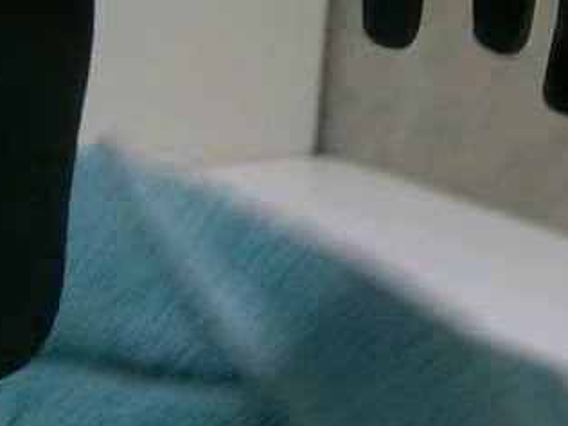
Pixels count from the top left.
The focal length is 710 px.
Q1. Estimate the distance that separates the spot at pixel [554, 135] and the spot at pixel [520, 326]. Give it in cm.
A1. Just about 29.0 centimetres.

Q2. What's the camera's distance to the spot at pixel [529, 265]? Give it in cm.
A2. It's about 62.0 centimetres away.

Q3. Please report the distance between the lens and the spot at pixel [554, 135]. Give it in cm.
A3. 71.4 centimetres from the camera.

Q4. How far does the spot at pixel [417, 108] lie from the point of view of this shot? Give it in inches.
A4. 33.5 inches, roughly.

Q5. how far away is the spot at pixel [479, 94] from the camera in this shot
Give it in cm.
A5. Depth: 78.1 centimetres.

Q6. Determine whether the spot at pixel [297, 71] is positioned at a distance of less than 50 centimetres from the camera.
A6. no

